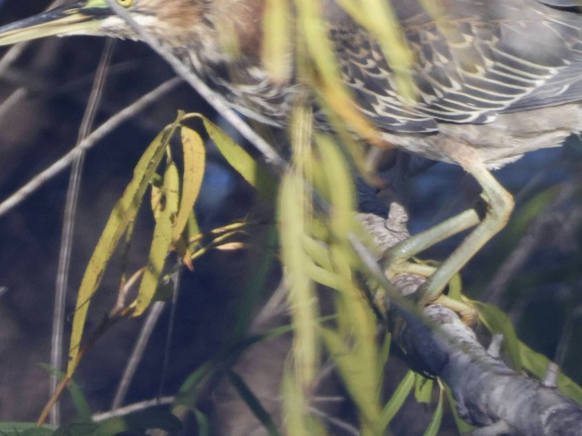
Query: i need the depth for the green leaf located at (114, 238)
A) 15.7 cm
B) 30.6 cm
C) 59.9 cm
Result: C
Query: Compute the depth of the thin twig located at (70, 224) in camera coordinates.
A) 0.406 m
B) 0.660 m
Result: B
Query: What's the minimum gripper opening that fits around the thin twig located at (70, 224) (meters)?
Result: 0.005 m
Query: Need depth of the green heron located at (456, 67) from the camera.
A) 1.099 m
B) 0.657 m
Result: B
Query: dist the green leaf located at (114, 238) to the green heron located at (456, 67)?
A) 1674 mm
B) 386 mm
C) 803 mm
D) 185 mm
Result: D
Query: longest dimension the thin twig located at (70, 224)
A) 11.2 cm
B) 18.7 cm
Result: B
